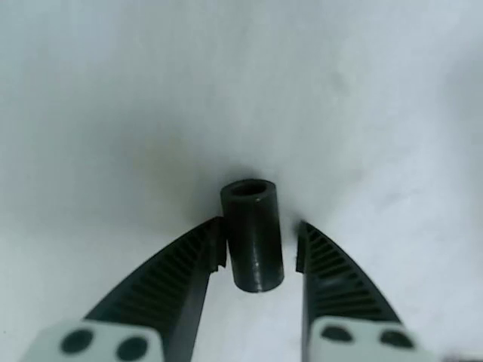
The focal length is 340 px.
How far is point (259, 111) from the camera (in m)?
0.13
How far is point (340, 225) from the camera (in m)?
0.15
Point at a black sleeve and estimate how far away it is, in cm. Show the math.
Position in the image: (253, 226)
Edge pixels: (247, 179), (258, 292)
Apparent size = √((258 − 247)² + (292 − 179)²) = 114 px
Real size ≈ 4.4 cm
Distance = focal length × real size ÷ apparent size = 340 × 4.4 ÷ 114 = 13.1 cm
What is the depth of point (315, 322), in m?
0.08
